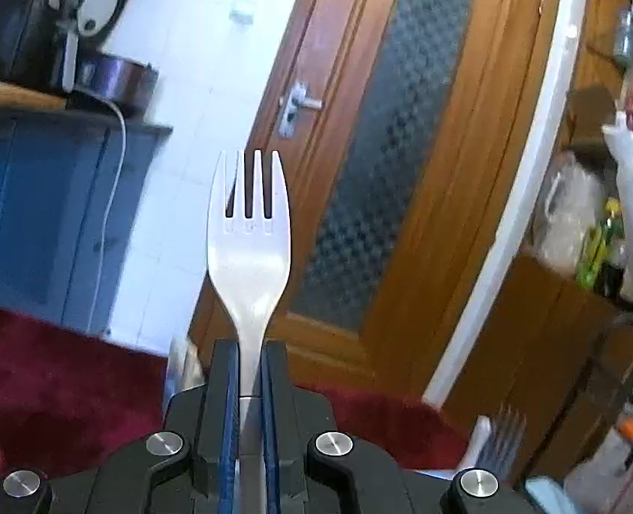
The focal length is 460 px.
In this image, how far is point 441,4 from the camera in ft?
4.313

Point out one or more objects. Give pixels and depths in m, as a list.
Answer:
- fork [249,236]: 0.138 m

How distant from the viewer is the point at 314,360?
1.562 metres

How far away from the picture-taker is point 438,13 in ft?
4.335

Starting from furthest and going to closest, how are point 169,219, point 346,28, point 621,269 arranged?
point 169,219, point 346,28, point 621,269

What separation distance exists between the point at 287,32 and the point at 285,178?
1.539 feet

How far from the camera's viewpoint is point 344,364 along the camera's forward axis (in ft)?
5.142

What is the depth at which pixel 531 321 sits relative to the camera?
1.141 m

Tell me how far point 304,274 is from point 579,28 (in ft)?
4.156

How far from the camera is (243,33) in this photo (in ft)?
4.424

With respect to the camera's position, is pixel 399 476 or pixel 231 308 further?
pixel 231 308

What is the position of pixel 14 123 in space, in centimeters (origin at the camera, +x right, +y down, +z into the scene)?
(-51.3, -22.8, 65.1)

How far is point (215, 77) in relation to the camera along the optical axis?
4.529ft

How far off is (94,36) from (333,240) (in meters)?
1.021

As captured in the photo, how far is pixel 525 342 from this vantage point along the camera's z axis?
1.125 meters

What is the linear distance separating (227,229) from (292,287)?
1377 mm

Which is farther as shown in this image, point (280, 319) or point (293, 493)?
point (280, 319)

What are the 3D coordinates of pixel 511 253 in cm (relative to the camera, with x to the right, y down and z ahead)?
(63.4, -0.6, 141.1)
